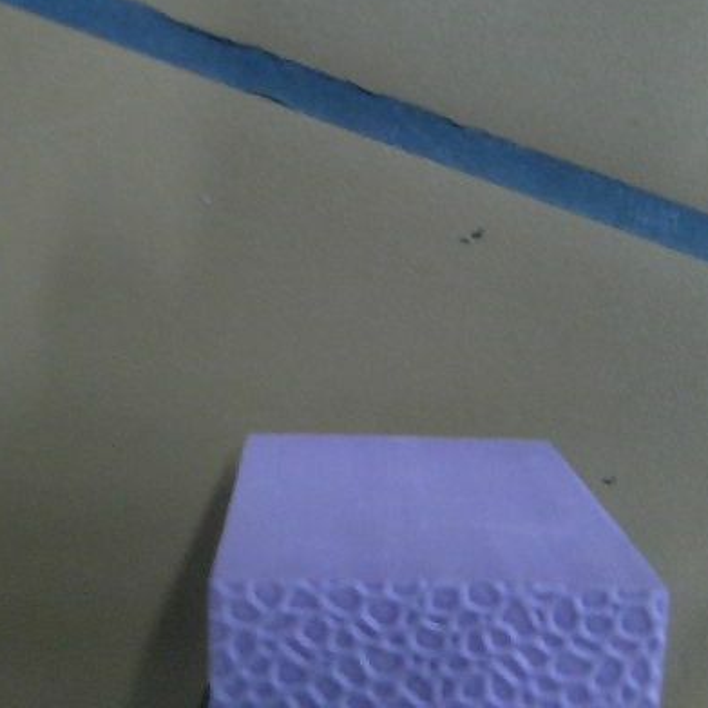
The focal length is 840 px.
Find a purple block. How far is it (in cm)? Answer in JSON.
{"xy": [439, 580], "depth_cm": 11.2}
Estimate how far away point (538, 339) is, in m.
0.185
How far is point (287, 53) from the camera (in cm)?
17.6
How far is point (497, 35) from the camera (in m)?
0.178
